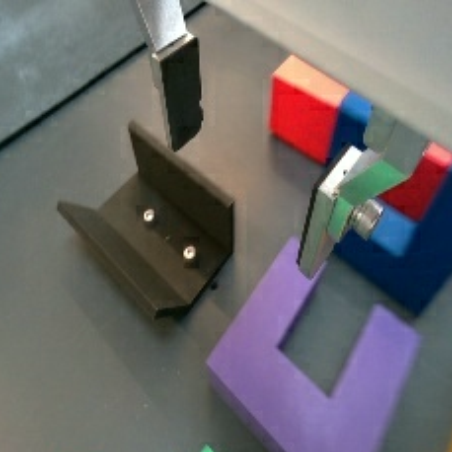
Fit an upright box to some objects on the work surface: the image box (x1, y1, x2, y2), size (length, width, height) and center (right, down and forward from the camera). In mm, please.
- black metal bracket: [57, 122, 233, 318], [118, 86, 49], [-66, 6, 255] mm

